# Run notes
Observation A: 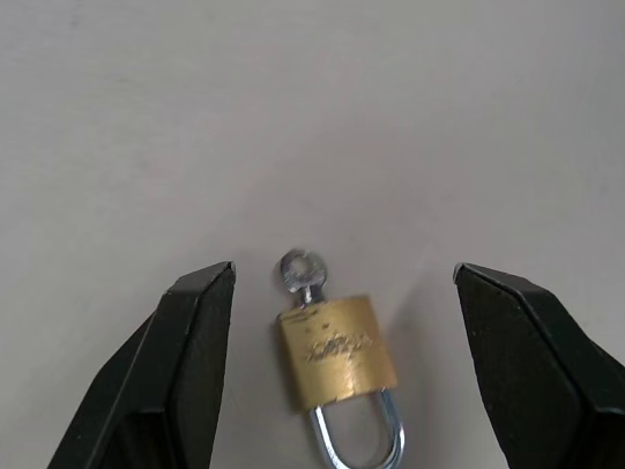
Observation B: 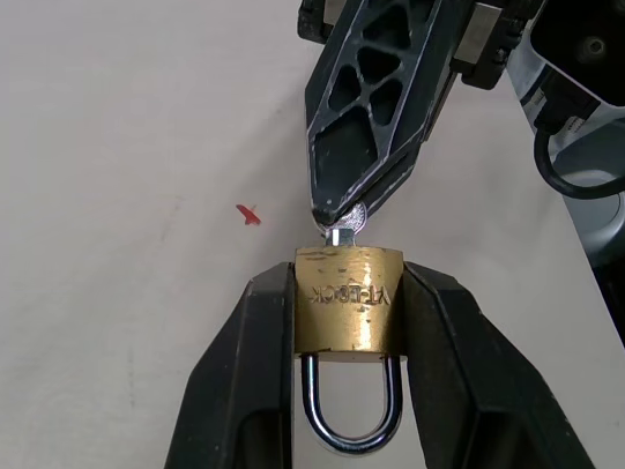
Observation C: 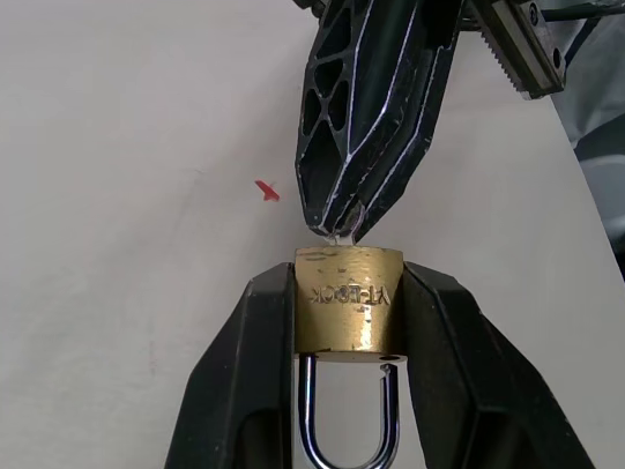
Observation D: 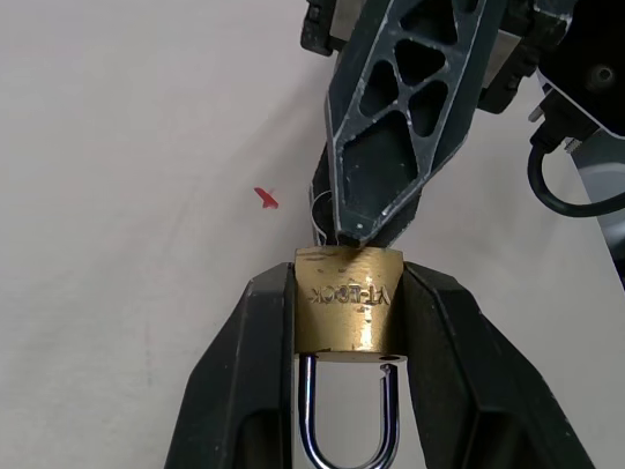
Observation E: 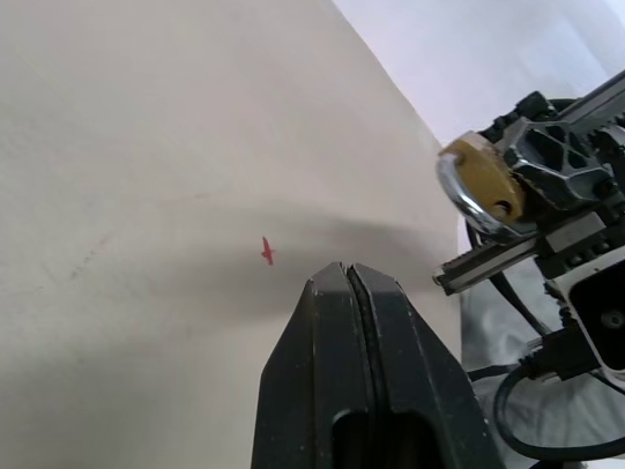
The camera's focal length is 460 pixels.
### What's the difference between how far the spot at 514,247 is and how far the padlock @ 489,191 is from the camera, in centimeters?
About 5.5 cm

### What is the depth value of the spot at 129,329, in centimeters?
About 14.0 cm

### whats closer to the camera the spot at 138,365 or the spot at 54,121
The spot at 138,365

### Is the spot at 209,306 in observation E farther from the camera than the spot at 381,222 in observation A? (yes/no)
Yes

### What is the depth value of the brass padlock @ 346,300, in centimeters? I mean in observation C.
About 8.9 cm

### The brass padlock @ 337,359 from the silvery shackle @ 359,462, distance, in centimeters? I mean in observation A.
About 2.5 cm

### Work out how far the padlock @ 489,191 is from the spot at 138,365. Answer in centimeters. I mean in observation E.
About 11.6 cm

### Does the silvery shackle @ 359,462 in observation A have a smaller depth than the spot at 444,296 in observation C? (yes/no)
No

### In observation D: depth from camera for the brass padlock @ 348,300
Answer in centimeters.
About 8.7 cm

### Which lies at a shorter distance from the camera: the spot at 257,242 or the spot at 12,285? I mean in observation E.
The spot at 12,285

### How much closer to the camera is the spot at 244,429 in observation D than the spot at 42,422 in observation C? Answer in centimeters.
9.9 cm

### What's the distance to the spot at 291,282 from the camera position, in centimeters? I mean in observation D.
About 8.9 cm

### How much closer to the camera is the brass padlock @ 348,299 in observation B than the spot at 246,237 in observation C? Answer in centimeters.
12.0 cm

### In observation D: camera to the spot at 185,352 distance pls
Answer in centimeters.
About 17.8 cm

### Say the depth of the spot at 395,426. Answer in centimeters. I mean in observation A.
About 10.4 cm

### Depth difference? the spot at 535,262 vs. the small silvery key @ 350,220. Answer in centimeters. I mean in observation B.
About 13.0 cm

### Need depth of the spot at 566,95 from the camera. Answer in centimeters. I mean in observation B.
About 14.9 cm

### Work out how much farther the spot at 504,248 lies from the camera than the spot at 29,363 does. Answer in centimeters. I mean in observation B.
About 6.2 cm

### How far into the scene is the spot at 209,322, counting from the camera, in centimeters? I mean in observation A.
About 7.8 cm

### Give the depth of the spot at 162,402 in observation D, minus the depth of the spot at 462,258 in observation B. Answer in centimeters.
-6.4 cm

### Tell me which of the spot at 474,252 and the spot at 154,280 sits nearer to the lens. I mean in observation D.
The spot at 154,280

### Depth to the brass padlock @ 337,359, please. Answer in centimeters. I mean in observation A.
About 10.1 cm

